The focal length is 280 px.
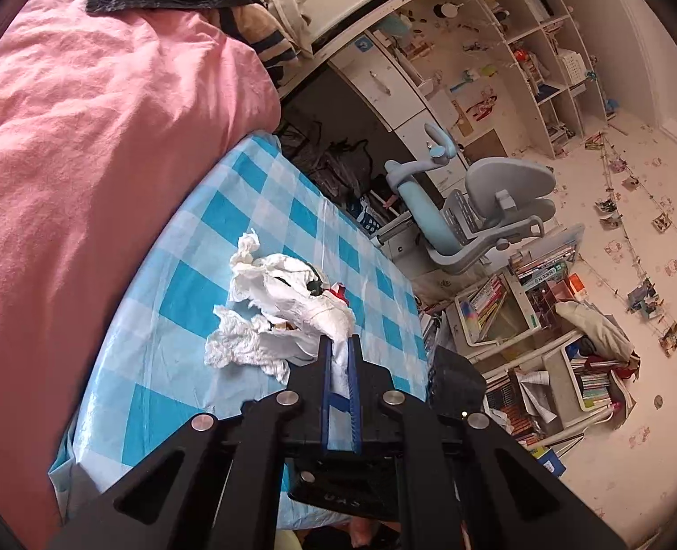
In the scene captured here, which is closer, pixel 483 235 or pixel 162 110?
pixel 162 110

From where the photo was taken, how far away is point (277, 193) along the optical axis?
0.39 meters

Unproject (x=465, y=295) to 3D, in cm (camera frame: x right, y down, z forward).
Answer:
(52.9, 8.5, 106.3)

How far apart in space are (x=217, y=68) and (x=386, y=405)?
0.49m

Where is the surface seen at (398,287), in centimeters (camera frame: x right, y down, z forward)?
(13.0, 2.7, 59.1)

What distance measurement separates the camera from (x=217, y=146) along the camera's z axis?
31.3cm

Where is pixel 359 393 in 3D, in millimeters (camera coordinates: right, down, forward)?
(7, 38, 83)

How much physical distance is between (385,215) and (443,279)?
65.1 centimetres

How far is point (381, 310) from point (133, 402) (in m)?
0.41

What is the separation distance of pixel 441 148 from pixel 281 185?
54.9 centimetres

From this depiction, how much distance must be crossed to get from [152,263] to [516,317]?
1.20 metres

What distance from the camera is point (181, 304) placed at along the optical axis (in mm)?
192

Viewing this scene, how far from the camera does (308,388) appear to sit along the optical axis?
0.09 metres

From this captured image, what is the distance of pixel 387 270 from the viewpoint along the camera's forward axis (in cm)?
58.5

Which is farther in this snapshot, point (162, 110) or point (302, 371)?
point (162, 110)

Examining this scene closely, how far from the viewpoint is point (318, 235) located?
427 millimetres

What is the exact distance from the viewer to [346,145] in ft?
4.83

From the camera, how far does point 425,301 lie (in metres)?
1.18

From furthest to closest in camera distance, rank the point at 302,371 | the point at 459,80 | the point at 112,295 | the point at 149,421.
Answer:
1. the point at 459,80
2. the point at 112,295
3. the point at 149,421
4. the point at 302,371

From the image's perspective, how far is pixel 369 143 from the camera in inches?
61.10

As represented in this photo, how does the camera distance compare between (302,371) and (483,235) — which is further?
(483,235)

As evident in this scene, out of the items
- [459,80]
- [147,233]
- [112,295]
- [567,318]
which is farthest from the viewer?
[459,80]

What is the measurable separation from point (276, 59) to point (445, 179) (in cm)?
96.5
